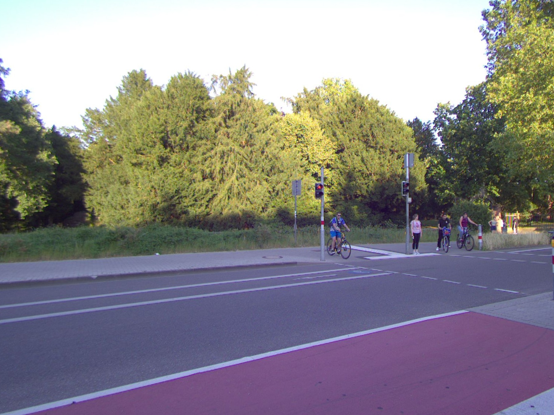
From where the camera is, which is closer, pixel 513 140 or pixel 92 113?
pixel 513 140

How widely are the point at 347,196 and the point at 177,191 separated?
18.4 m

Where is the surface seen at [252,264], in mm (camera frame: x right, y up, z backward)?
(-800, -1800, -12105)

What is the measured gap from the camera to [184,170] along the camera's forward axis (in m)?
35.8

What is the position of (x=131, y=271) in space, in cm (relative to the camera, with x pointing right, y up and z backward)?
(-405, -171, -1055)

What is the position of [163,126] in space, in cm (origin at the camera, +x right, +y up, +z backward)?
(-1017, 703, -3382)

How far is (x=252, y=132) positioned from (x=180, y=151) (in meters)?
7.12

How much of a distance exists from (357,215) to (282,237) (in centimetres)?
2098

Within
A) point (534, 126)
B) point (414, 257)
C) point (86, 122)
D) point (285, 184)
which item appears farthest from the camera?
point (86, 122)

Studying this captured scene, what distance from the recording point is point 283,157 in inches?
1382

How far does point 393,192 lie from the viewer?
40628mm

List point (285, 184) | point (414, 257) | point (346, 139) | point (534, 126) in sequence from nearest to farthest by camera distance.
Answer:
1. point (414, 257)
2. point (534, 126)
3. point (285, 184)
4. point (346, 139)

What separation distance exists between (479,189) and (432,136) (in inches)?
848

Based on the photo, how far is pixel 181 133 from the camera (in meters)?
34.3

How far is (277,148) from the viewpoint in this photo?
3533cm

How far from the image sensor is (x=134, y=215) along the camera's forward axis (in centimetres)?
3363

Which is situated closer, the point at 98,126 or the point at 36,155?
the point at 36,155

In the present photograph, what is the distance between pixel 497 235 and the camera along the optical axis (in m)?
18.4

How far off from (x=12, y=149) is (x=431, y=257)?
3758 centimetres

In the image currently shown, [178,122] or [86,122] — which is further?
[86,122]

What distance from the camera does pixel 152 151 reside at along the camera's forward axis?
32658 millimetres

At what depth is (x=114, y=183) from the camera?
39.2 m

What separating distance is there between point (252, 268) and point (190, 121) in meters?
30.1
